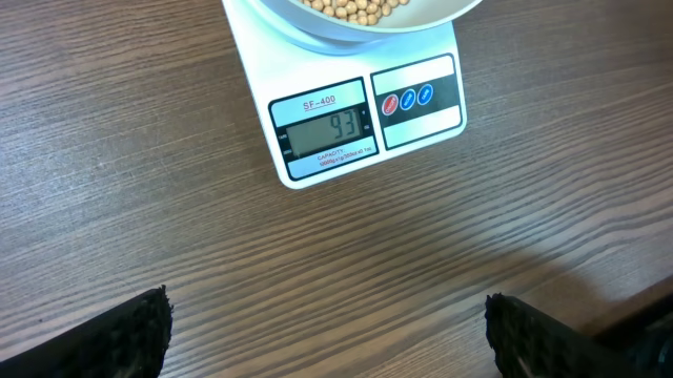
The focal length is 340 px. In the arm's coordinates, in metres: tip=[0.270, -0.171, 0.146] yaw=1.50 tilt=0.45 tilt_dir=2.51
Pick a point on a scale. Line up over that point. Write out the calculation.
Scale: pixel (361, 101)
Going straight down, the gripper lands at: (281, 218)
Error right in the picture ~ 0.052 m
Error up in the picture ~ 0.084 m
Picture right, in the arm's axes = (cos(yaw), sin(yaw)) = (cos(1.50), sin(1.50)) = (0.071, 0.997)
Picture up, in the arm's axes = (-sin(yaw), cos(yaw)) = (-0.997, 0.071)
Move = error right * picture right + error up * picture up = 0.052 * (0.071, 0.997) + 0.084 * (-0.997, 0.071) = (-0.080, 0.058) m
New position = tip + move = (0.270, -0.171) + (-0.080, 0.058) = (0.190, -0.113) m
Distance to move = sqrt((-0.080)**2 + 0.058**2) = 0.099 m
Already lined up (within 0.02 m)? 0.099 >= 0.02, so no
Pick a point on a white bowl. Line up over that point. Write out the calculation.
White bowl: pixel (349, 32)
Going straight down, the gripper lands at: (281, 218)
Error right in the picture ~ 0.022 m
Error up in the picture ~ 0.100 m
Picture right, in the arm's axes = (cos(yaw), sin(yaw)) = (cos(1.50), sin(1.50)) = (0.071, 0.997)
Picture up, in the arm's axes = (-sin(yaw), cos(yaw)) = (-0.997, 0.071)
Move = error right * picture right + error up * picture up = 0.022 * (0.071, 0.997) + 0.100 * (-0.997, 0.071) = (-0.098, 0.029) m
New position = tip + move = (0.270, -0.171) + (-0.098, 0.029) = (0.172, -0.142) m
Distance to move = sqrt((-0.098)**2 + 0.029**2) = 0.102 m
Already lined up (within 0.02 m)? 0.102 >= 0.02, so no
